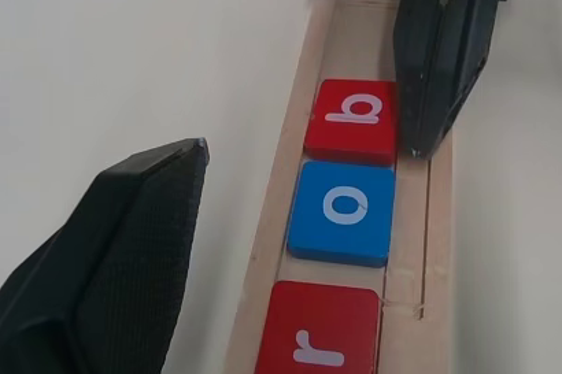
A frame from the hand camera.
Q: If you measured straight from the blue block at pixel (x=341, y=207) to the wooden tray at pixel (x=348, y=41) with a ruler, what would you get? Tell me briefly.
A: About 2.9 in, straight-line.
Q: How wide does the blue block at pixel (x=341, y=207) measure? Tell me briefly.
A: Maybe 1.2 in.
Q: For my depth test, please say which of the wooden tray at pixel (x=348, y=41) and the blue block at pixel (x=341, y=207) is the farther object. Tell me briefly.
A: The wooden tray, by depth.
